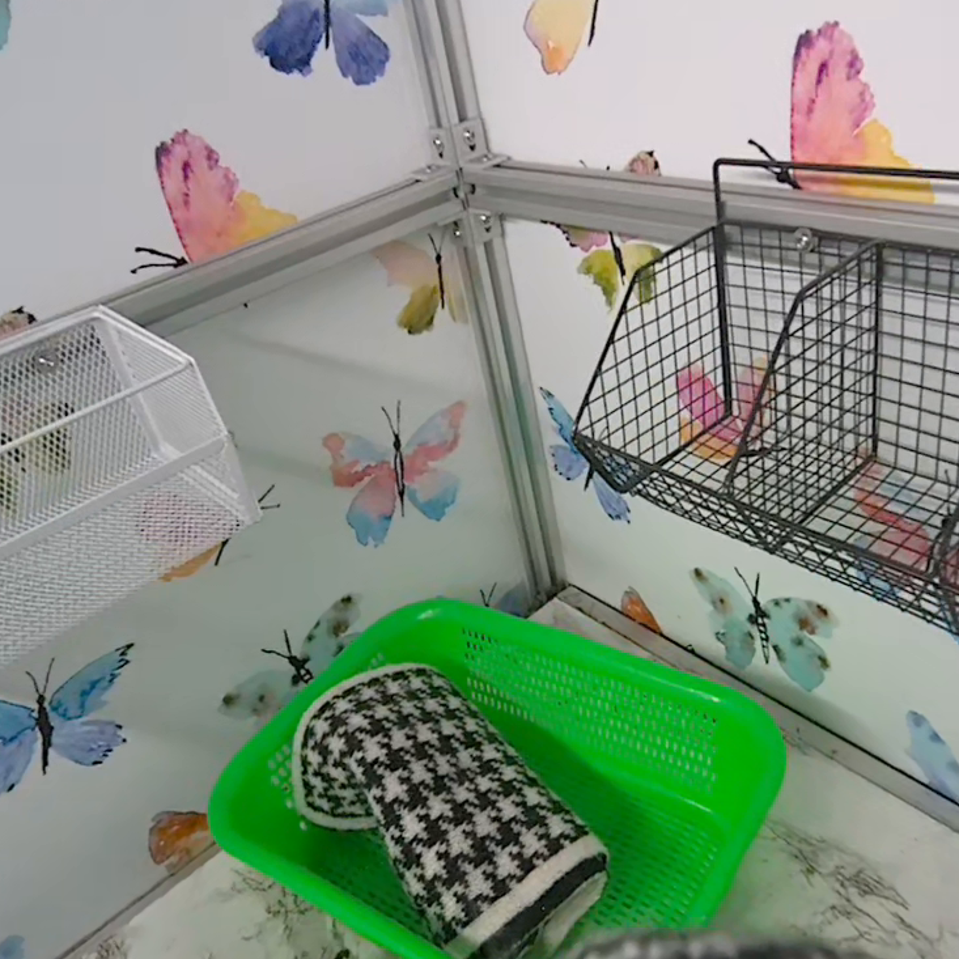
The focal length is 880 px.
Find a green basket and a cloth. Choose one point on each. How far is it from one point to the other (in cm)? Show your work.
Green basket: pixel (646, 743), depth ≈ 68.8 cm
Cloth: pixel (402, 760), depth ≈ 61.1 cm
Difference in the image plane ≈ 17.7 cm
Depth difference = 68.8 - 61.1 = 7.7 cm
Distance = sqrt(difference in the image plane^2 + depth difference^2) = sqrt(17.7^2 + 7.7^2) = 19.3 cm
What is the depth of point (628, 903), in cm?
62.1
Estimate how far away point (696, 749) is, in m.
0.661
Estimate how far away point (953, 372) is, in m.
0.476
